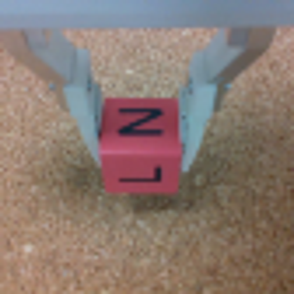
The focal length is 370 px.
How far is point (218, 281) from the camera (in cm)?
18.3
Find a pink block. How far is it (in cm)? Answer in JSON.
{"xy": [141, 148], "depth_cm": 15.8}
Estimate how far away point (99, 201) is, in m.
0.212
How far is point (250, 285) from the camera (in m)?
0.181
